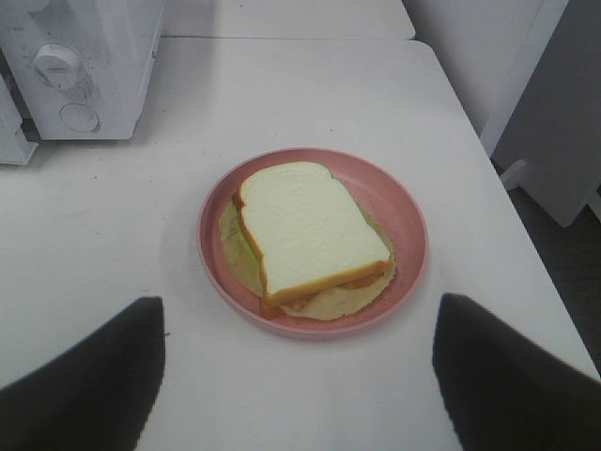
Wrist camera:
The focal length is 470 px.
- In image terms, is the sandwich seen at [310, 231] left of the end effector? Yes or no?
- No
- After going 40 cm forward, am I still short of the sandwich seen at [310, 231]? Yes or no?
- No
